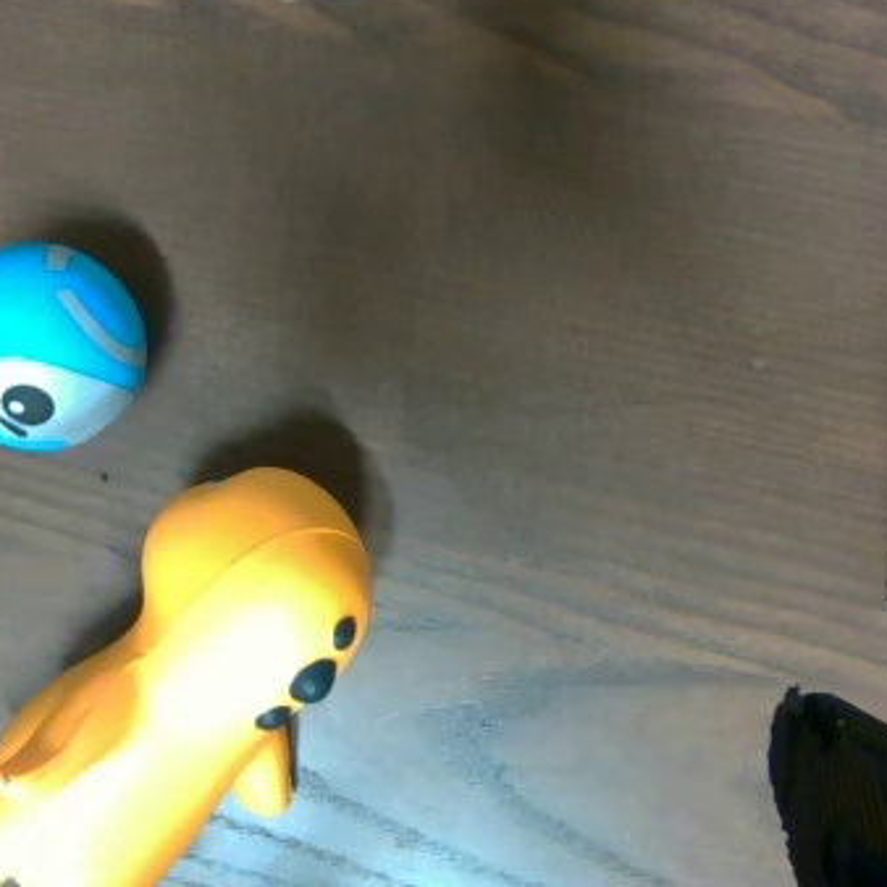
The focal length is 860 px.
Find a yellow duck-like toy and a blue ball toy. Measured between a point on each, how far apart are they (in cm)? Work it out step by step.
Yellow duck-like toy: at (150, 733), depth ≈ 21.0 cm
Blue ball toy: at (32, 331), depth ≈ 21.9 cm
Gap across the image ≈ 10.5 cm
Depth gap = 21.9 - 21.0 = 0.9 cm
Total distance = √(gap across the image² + depth gap²) = √(10.5² + 0.9²) = 10.5 cm
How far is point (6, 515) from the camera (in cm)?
27.6
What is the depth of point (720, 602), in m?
0.273
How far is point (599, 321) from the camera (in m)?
0.274
